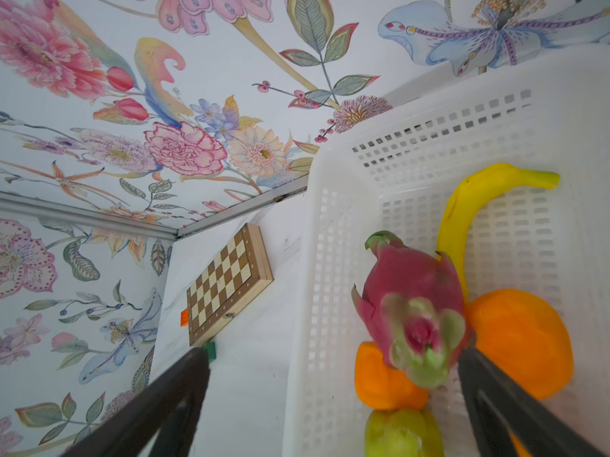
[INFO] gripper line to the banana at pixel (501, 176), vertical (wrist cam): 12mm up.
[INFO] pre-approach gripper alignment for the green fruit at pixel (402, 432): 59mm to the right, then 147mm down.
[INFO] fingertip plane to the white basket at pixel (572, 243): 125mm.
[INFO] the green fruit at pixel (402, 432) along-axis distance ahead of gripper: 47mm.
[INFO] fingertips to the dragon fruit at pixel (409, 307): 103mm.
